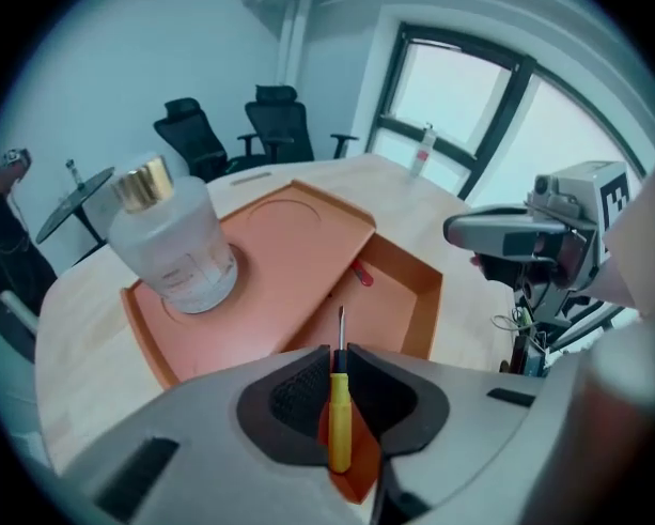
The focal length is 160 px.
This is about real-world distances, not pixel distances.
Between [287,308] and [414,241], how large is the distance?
11.60 inches

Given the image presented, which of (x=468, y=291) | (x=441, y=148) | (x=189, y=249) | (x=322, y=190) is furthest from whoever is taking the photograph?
(x=441, y=148)

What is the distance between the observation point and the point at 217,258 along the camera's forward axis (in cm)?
9.2

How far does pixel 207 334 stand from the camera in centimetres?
9.2

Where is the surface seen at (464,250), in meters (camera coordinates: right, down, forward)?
(0.337, -0.031, 0.327)

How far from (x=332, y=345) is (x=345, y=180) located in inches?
16.90

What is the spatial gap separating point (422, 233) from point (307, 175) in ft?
1.10

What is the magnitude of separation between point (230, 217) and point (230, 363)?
0.15 meters

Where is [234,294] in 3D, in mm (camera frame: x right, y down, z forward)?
(-72, 24, 114)

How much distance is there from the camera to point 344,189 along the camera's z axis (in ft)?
1.30

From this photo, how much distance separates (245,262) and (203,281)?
52 mm

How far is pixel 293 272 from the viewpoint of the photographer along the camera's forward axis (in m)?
0.14

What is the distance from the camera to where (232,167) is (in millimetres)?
1039

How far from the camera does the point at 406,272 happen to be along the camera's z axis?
20.7 cm

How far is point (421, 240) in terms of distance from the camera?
1.038 ft

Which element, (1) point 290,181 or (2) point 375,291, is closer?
(2) point 375,291

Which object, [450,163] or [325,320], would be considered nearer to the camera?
[325,320]

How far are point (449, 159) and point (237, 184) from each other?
4.489 ft

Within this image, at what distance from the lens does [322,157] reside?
1393mm

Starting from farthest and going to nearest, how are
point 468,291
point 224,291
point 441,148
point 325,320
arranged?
point 441,148 → point 468,291 → point 325,320 → point 224,291

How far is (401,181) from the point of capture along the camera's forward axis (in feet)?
1.72

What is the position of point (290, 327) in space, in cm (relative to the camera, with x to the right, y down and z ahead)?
(-2.6, 4.6, 10.7)
